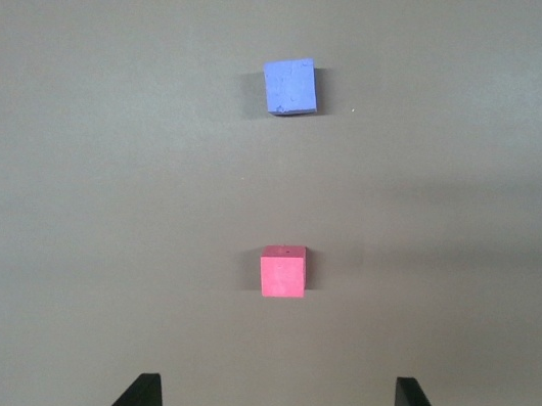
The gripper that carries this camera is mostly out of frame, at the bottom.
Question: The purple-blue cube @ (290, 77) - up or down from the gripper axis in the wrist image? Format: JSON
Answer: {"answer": "up"}

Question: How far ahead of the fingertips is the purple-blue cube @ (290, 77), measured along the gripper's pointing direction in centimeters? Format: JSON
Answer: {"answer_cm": 34.4}

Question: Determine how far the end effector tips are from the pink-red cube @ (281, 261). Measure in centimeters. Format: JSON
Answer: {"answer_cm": 38.6}

